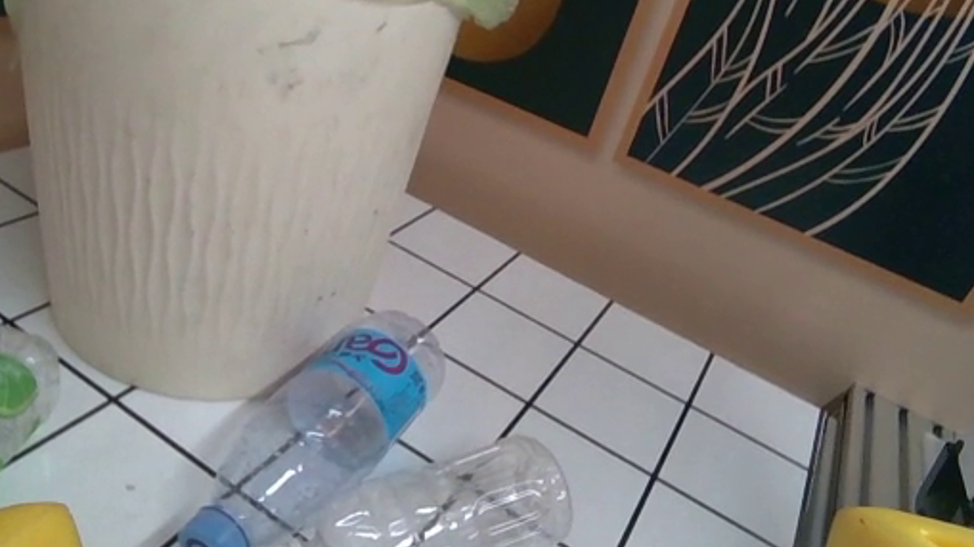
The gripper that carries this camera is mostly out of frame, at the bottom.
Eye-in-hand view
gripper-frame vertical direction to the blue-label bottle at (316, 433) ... down
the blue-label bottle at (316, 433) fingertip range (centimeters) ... 33.1
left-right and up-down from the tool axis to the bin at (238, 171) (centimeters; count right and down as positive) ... -10.6, 5.3
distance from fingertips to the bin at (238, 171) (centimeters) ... 31.6
